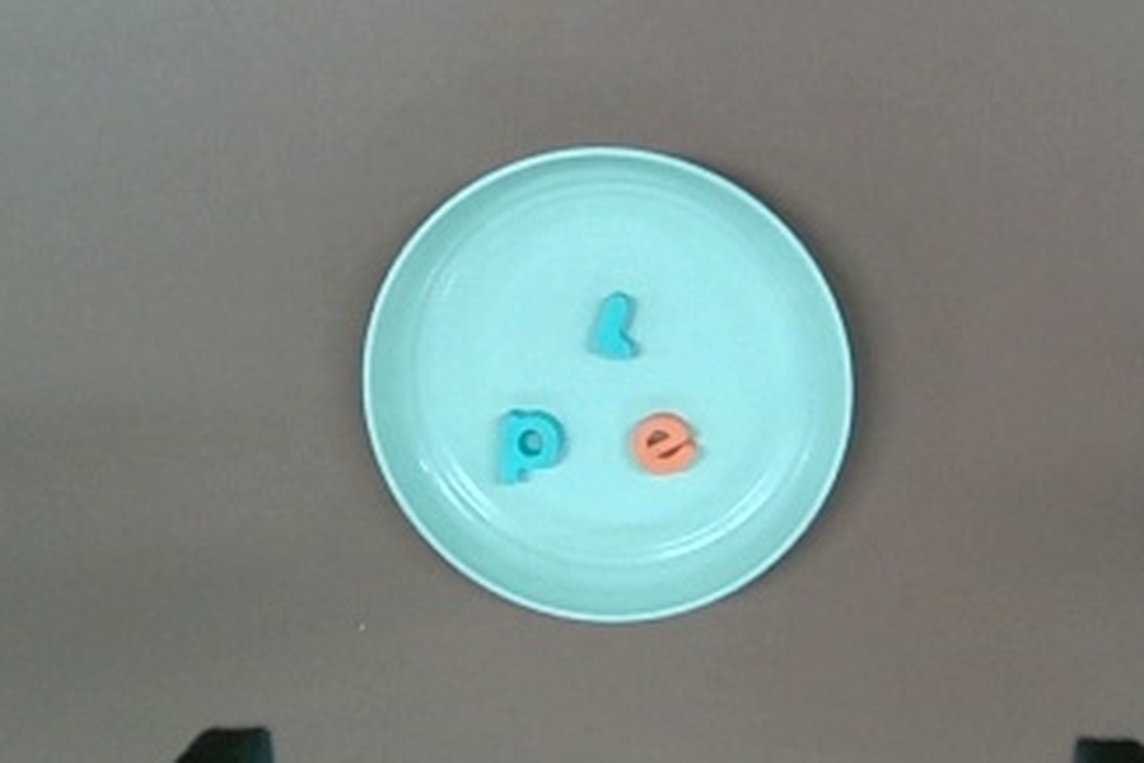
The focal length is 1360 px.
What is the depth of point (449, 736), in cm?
60.7
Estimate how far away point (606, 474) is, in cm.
57.7
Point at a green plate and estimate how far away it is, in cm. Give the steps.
Pixel: (470, 477)
Edge pixels: (365, 385), (855, 385)
Size in pixels = 855 - 365 = 490 px
True size ≈ 20.0 cm
Distance from the camera = focal length · true size / size in pixels = 1360 · 20.0 / 490 = 55.5 cm
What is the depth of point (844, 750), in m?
0.604
